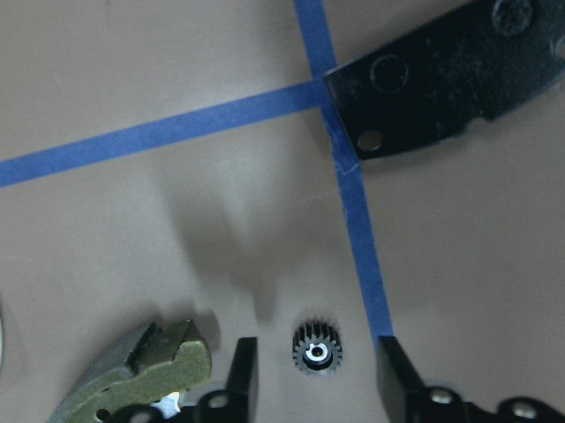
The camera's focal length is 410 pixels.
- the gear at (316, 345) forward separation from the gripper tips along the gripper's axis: 1.7 centimetres.
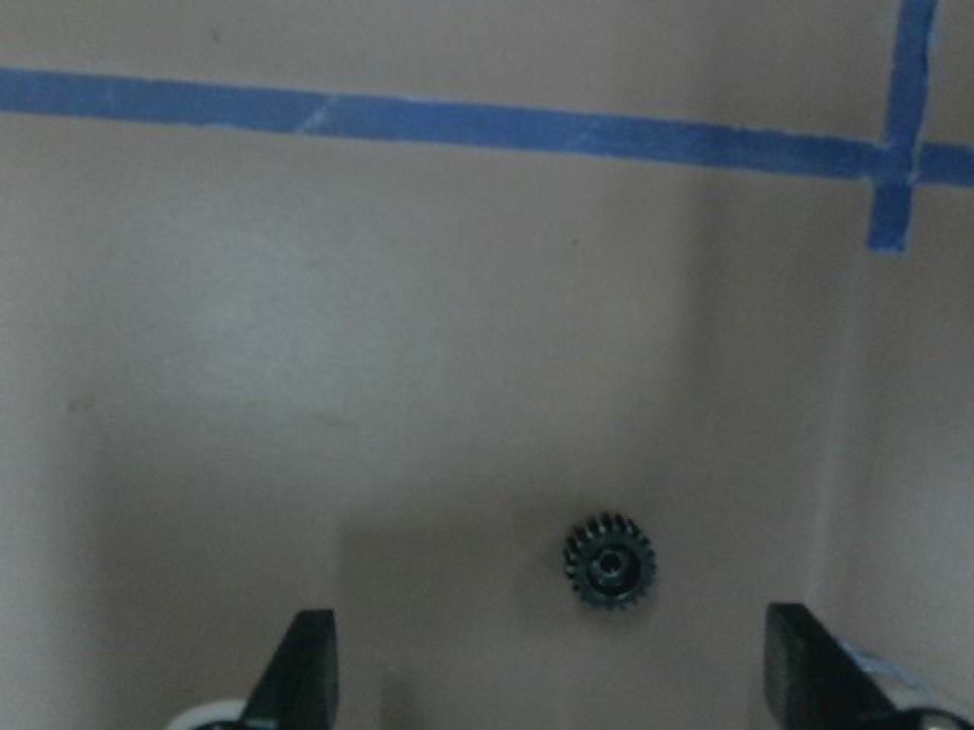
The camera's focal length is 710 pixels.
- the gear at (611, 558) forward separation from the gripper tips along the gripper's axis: 1.5 centimetres.
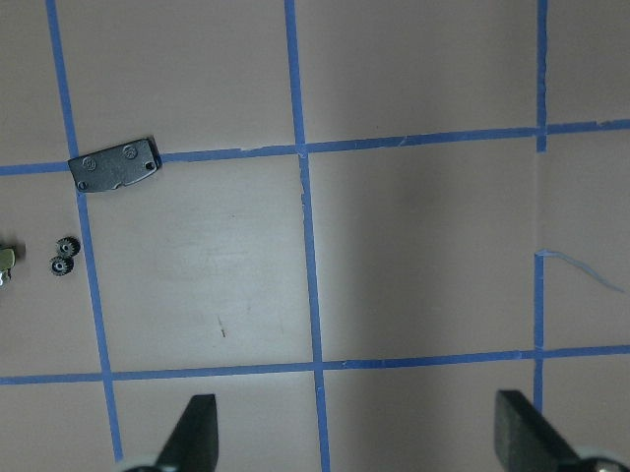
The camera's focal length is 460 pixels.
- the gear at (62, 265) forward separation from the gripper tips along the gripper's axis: 33.0 centimetres.
